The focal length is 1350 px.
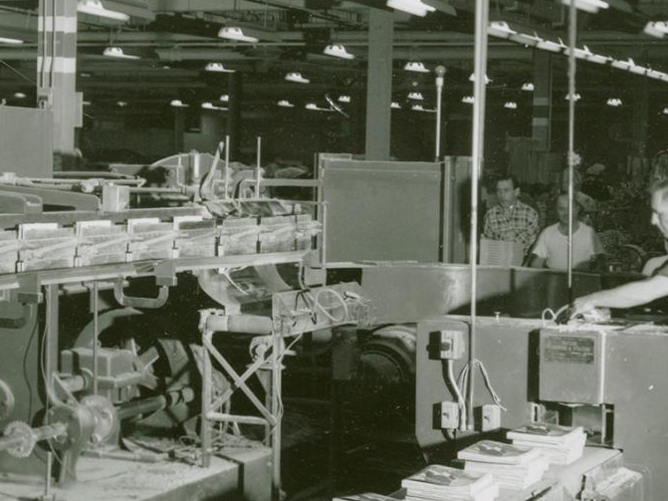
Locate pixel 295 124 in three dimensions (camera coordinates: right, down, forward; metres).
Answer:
(-1.22, -3.90, 42.14)

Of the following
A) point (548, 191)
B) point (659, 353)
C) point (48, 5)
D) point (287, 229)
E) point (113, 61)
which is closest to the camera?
point (659, 353)

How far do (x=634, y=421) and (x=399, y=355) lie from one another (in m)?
3.31

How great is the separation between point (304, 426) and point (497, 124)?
3263 cm

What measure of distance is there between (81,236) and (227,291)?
1.83 metres

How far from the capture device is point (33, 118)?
10127mm

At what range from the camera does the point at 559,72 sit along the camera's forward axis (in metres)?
27.9

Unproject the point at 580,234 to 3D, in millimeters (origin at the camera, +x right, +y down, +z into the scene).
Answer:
(2084, -130, 11840)

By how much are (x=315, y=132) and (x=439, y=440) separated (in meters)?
35.1

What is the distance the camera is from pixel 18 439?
24.7 ft

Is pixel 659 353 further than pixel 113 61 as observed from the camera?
No

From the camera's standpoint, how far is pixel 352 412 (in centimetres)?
1012

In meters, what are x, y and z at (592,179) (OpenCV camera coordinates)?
(3.74, -1.02, 20.31)

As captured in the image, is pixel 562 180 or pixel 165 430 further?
pixel 562 180

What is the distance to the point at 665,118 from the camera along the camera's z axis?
135ft

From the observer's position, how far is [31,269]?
7307 mm

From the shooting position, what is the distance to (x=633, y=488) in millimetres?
6357

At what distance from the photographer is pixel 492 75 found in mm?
30400

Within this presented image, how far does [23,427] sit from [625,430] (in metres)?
3.29

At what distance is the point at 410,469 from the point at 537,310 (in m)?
1.52

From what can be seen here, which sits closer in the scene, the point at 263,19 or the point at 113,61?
the point at 263,19

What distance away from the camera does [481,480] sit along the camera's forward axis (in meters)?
5.18

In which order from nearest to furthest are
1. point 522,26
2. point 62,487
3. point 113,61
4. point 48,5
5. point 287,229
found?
1. point 62,487
2. point 287,229
3. point 48,5
4. point 522,26
5. point 113,61
